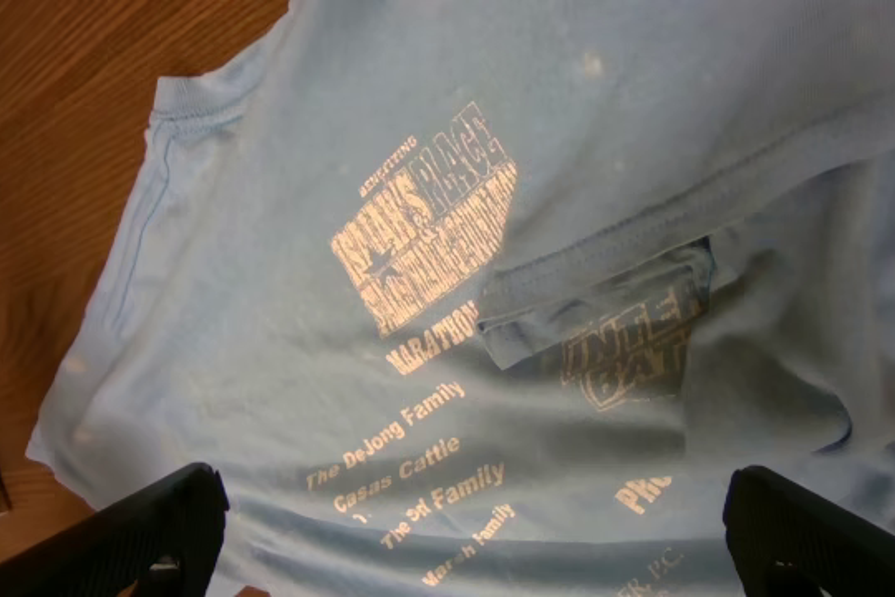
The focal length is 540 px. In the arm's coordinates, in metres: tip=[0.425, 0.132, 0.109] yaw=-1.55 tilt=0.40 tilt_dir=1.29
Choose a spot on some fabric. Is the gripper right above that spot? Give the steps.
Fabric: pixel (557, 256)
Spot straight below the gripper: (595, 301)
Error right in the image: about -0.015 m
Error up in the image: about 0.015 m
Image right, in the arm's axes = (cos(yaw), sin(yaw)) = (cos(-1.55), sin(-1.55)) = (0.021, -1.000)
Image up, in the arm's axes = (-sin(yaw), cos(yaw)) = (1.000, 0.021)
Move = error right * image right + error up * image up = -0.015 * (0.021, -1.000) + 0.015 * (1.000, 0.021) = (0.015, 0.015) m
New position = tip + move = (0.425, 0.132) + (0.015, 0.015) = (0.440, 0.147) m
Distance to move = sqrt(0.015^2 + 0.015^2) = 0.021 m
Lined up (within 0.02 m)? 0.021 >= 0.02, so no
